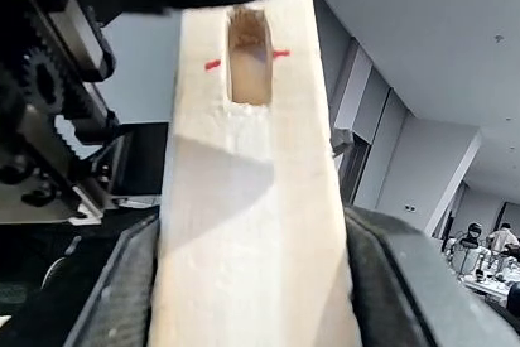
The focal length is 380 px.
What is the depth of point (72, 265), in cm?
6.7
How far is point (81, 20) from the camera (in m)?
0.12
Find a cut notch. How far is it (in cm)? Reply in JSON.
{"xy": [249, 32], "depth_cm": 11.1}
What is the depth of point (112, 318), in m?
0.06
